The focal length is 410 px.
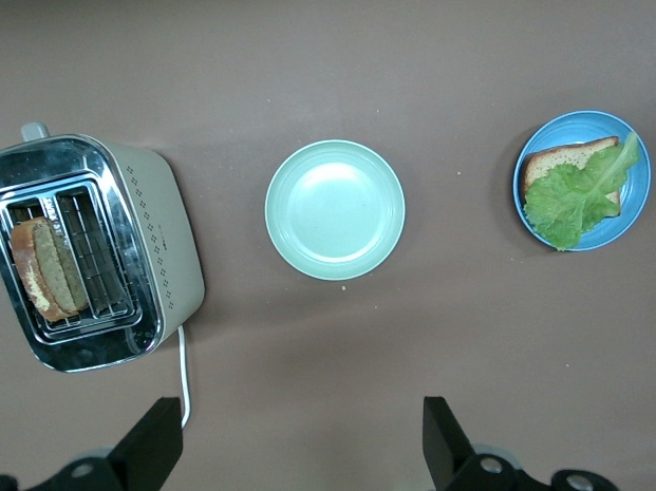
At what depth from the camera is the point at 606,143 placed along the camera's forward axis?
1.884 feet

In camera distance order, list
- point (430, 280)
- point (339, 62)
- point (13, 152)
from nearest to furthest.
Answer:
point (13, 152), point (339, 62), point (430, 280)

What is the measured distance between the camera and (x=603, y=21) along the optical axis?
573 mm

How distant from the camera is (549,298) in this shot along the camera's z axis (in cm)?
62.7

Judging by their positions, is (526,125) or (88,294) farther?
(526,125)

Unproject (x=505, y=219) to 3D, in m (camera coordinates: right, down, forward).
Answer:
(0.266, -0.040, 0.610)

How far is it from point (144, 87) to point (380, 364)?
53.8cm

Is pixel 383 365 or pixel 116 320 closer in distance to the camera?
pixel 116 320

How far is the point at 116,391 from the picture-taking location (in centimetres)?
64.0

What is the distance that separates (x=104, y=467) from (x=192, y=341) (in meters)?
0.554

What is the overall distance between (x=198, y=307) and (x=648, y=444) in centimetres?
75.6

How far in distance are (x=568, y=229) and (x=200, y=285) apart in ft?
1.745

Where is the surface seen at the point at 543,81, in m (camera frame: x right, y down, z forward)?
(0.309, -0.235, 0.584)

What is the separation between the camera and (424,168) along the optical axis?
1.962ft

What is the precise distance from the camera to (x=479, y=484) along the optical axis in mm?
96

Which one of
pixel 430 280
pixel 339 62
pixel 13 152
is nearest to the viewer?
pixel 13 152

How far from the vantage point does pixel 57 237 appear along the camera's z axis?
0.423m

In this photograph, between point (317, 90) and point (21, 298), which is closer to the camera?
point (21, 298)

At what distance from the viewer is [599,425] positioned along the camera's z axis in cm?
65.6

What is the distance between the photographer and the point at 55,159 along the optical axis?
41.0 cm

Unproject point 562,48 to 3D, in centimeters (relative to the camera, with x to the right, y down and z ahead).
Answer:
(33.3, -28.0, 57.7)

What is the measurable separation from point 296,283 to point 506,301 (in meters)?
0.325

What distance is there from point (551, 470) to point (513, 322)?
0.883 feet
